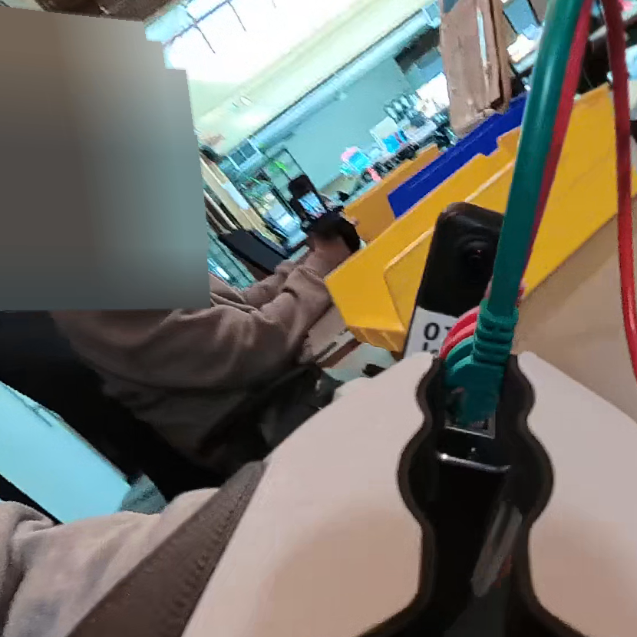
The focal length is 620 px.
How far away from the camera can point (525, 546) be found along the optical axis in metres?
0.074

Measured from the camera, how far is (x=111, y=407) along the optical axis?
125.1 cm

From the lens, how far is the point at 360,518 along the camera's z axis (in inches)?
3.30

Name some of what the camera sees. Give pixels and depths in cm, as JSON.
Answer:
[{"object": "green plug", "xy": [479, 369], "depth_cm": 12.4}]

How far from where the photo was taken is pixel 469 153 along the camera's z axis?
2.781 ft

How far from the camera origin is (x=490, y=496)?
0.134m

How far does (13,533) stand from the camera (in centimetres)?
43.7
